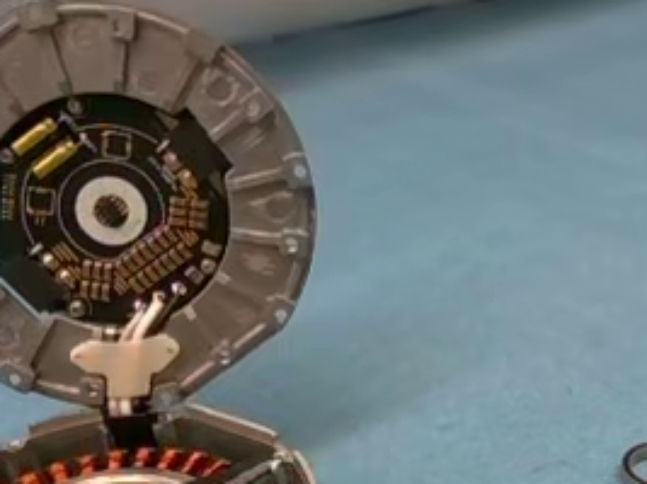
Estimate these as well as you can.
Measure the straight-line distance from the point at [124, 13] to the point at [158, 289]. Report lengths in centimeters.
around 5.7 centimeters
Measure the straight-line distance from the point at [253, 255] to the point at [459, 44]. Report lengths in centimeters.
around 33.6 centimeters
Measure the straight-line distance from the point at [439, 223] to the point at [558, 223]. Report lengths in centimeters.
around 4.3 centimeters
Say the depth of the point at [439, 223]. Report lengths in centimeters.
around 34.7 centimeters
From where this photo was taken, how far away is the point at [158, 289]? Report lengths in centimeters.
around 21.9 centimeters
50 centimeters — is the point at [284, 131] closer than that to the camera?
yes
